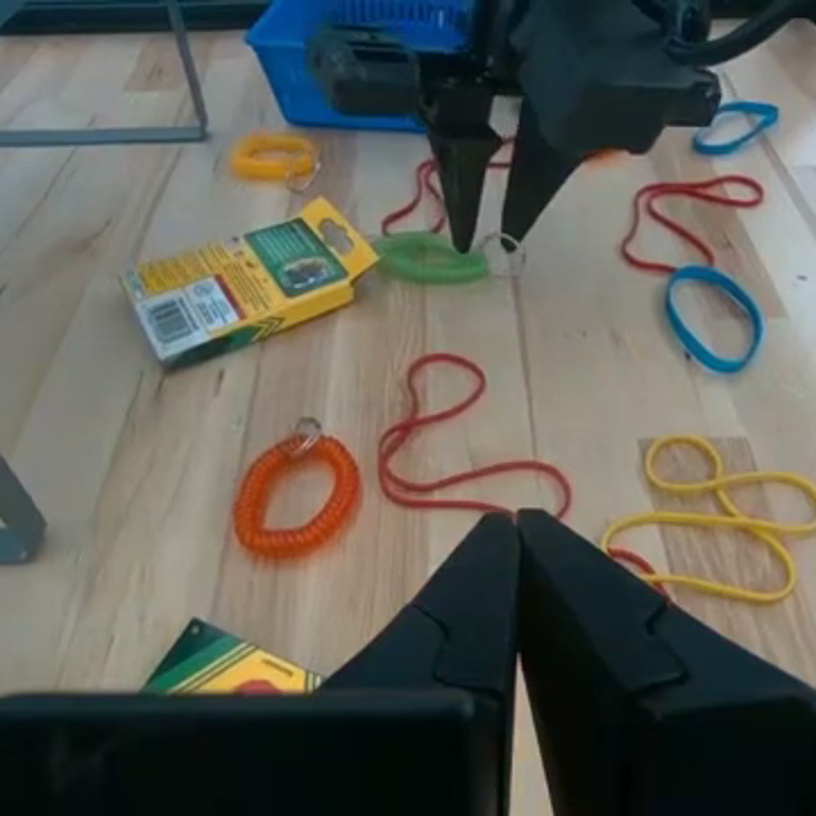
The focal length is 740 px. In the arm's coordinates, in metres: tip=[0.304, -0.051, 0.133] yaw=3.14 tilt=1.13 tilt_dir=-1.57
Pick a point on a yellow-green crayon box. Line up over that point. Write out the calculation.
Yellow-green crayon box: pixel (245, 286)
Going straight down, the gripper lands: below the image
Error right in the image: about -0.113 m
Error up in the image: about 0.234 m
Image right, in the arm's axes = (cos(yaw), sin(yaw)) = (cos(3.14), sin(3.14)) = (-1.000, 0.002)
Image up, in the arm's axes = (-sin(yaw), cos(yaw)) = (-0.002, -1.000)
Move = error right * image right + error up * image up = -0.113 * (-1.000, 0.002) + 0.234 * (-0.002, -1.000) = (0.113, -0.234) m
Goal = tip + move = (0.304, -0.051) + (0.113, -0.234) = (0.417, -0.285) m
Distance to move = sqrt(0.113^2 + (-0.234)^2) = 0.260 m
Lined up before the move (within 0.02 m)? 0.260 >= 0.02, so no
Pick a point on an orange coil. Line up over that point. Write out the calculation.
Orange coil: pixel (279, 542)
Going straight down, the gripper lands: below the image
Error right in the image: about -0.077 m
Error up in the image: about 0.094 m
Image right, in the arm's axes = (cos(yaw), sin(yaw)) = (cos(3.14), sin(3.14)) = (-1.000, 0.002)
Image up, in the arm's axes = (-sin(yaw), cos(yaw)) = (-0.002, -1.000)
Move = error right * image right + error up * image up = -0.077 * (-1.000, 0.002) + 0.094 * (-0.002, -1.000) = (0.077, -0.094) m
Goal = tip + move = (0.304, -0.051) + (0.077, -0.094) = (0.381, -0.145) m
Distance to move = sqrt(0.077^2 + (-0.094)^2) = 0.122 m
Lined up before the move (within 0.02 m)? 0.122 >= 0.02, so no
